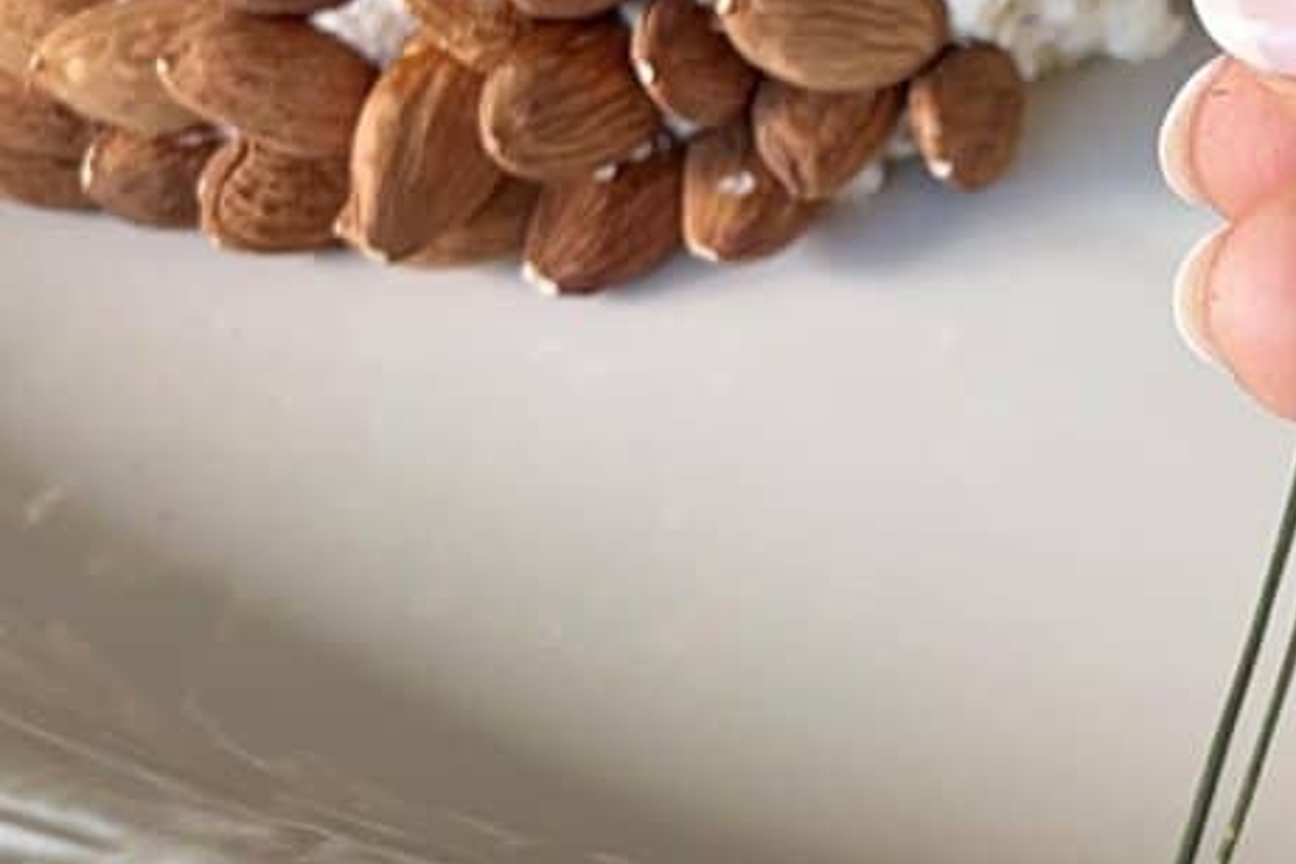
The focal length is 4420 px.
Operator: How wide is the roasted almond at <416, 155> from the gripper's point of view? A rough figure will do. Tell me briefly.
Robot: For the roasted almond at <416, 155>, the width is 13 mm.
